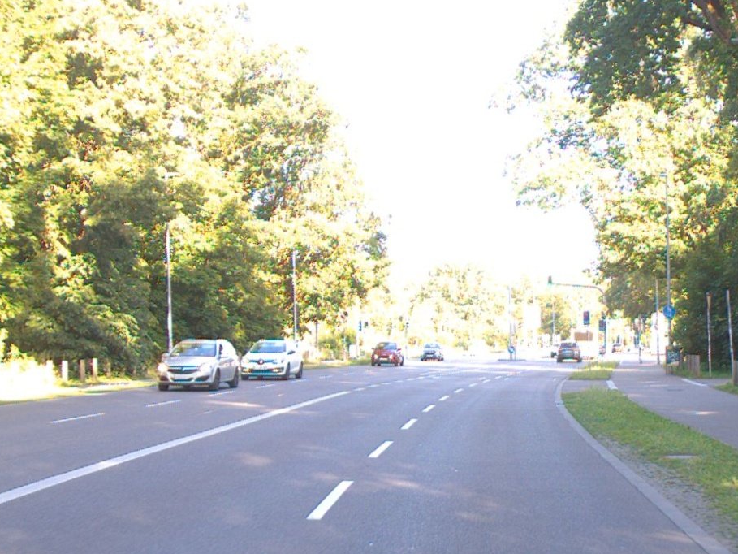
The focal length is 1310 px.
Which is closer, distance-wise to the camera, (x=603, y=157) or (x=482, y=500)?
(x=482, y=500)

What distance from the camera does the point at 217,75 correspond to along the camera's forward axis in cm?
6603

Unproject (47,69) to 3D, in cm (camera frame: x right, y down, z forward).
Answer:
(-1015, -626, 4313)

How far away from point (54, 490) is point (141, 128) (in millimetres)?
47648

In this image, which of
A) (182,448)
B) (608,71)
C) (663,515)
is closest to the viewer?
(663,515)

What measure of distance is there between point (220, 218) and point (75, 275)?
17.6m

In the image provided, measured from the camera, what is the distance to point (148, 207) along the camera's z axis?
51014 mm

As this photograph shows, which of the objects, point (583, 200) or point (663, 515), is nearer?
point (663, 515)

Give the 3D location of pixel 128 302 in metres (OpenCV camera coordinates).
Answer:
(-9.94, 1.04, 55.68)

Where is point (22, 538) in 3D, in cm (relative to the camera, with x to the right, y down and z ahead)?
(-255, 185, 992)

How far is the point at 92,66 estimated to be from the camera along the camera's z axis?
173 feet

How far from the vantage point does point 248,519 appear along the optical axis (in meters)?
11.1

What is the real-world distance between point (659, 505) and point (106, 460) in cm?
729

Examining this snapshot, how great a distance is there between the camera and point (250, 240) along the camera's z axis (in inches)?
3115

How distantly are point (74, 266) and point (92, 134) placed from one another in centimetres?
492

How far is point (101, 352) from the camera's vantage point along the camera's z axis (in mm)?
51461

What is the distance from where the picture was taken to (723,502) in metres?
12.2

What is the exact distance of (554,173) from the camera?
231ft

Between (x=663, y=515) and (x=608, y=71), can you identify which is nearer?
(x=663, y=515)

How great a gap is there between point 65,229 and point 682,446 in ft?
130

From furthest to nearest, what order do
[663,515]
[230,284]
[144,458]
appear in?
1. [230,284]
2. [144,458]
3. [663,515]

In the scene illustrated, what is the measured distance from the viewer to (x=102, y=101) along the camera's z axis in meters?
51.3

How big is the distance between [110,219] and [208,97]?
19146 mm
